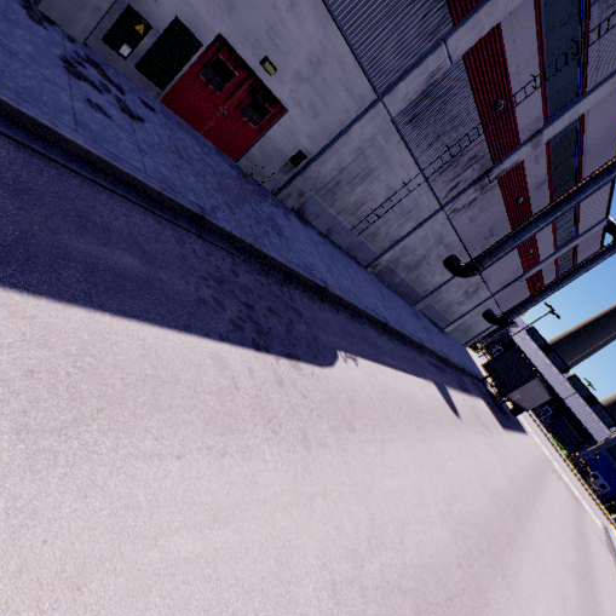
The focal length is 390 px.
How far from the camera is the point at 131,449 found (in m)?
3.85

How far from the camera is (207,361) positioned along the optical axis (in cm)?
560

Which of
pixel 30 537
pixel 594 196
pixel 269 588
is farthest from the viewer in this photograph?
pixel 594 196

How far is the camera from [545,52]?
13.9 meters

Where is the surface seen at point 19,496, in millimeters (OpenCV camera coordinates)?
(-2079, 1358, 2942)

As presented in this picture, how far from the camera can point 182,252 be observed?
6909 mm

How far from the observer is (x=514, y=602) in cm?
903

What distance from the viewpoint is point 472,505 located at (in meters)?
10.9

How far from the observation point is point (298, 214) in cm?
1541

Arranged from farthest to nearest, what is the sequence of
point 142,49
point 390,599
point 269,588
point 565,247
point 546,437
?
point 546,437
point 565,247
point 142,49
point 390,599
point 269,588

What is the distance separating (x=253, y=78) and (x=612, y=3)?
13768mm

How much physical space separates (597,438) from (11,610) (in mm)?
83570

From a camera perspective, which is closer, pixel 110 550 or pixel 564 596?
pixel 110 550

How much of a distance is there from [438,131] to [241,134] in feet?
26.5

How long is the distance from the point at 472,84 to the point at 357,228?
7.18 metres

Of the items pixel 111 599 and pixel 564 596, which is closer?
pixel 111 599

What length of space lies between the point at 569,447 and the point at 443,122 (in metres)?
79.0

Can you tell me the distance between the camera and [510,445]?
23.6 metres

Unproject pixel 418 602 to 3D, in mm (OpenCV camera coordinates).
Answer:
(1686, 4443, 6044)

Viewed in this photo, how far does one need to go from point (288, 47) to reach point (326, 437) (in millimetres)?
10107

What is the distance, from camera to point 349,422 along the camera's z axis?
7979 millimetres

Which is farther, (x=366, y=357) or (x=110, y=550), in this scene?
(x=366, y=357)

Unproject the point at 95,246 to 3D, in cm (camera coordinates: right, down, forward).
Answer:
(-282, -84, 521)
